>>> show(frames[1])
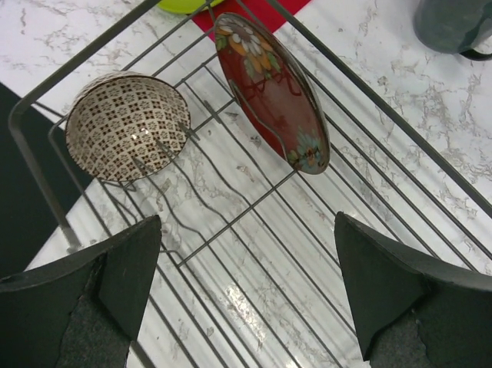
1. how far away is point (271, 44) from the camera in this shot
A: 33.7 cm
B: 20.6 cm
B: 20.6 cm
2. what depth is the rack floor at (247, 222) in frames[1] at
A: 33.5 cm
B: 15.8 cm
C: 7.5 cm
A: 33.5 cm
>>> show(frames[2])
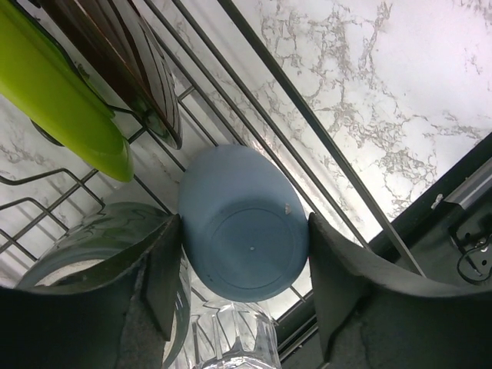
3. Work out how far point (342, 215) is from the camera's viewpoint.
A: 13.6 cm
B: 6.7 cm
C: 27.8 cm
C: 27.8 cm
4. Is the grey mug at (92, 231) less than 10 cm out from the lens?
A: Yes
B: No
B: No
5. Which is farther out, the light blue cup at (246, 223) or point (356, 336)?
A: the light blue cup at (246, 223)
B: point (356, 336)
A: the light blue cup at (246, 223)
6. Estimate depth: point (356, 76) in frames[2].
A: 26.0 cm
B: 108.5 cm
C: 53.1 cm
A: 26.0 cm
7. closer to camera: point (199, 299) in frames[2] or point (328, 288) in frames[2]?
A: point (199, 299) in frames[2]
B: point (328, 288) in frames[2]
B: point (328, 288) in frames[2]
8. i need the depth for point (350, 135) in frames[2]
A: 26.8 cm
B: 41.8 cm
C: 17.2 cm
A: 26.8 cm
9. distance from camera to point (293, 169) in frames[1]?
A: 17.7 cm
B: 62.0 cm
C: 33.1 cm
C: 33.1 cm
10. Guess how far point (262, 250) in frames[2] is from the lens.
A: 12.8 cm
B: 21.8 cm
A: 12.8 cm
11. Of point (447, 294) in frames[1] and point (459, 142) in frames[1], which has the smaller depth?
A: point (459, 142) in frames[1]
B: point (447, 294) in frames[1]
B: point (447, 294) in frames[1]
